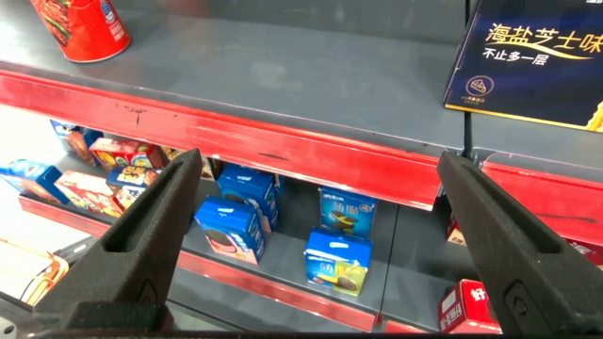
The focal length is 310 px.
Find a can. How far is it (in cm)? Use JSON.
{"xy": [82, 22], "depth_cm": 29.3}
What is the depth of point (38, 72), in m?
0.317
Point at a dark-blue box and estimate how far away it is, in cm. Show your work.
Pixel: (337, 252)
Opposite edges: (305, 252), (367, 269)
Size in pixels = √((367 - 305)² + (269 - 252)²) = 64 px
True size ≈ 10.1 cm
Distance from the camera = focal length × true size / size in pixels = 310 × 10.1 / 64 = 48.9 cm
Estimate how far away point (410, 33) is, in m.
0.333
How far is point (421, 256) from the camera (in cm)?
60.2
